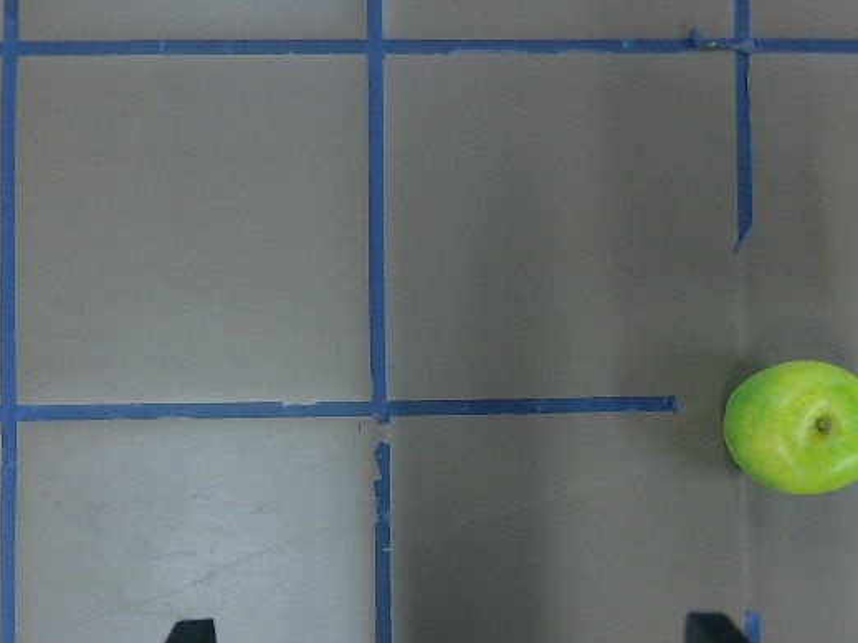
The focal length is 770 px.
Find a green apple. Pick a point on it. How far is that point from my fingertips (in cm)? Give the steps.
Where the fingertips would meet: pixel (445, 633), depth ≈ 16.0 cm
Green apple: pixel (802, 422), depth ≈ 43.8 cm
Ahead = object depth − fingertip depth = 43.8 − 16.0 = 27.8 cm
Right of the fingertips ≈ 22.5 cm
Down from the fingertips ≈ -2.1 cm
Distance = √(ahead² + right² + down²) = √(27.8² + 22.5² + (-2.1)²) = 35.8 cm
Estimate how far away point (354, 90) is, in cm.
50.4
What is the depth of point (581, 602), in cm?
49.6
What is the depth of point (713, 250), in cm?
50.5
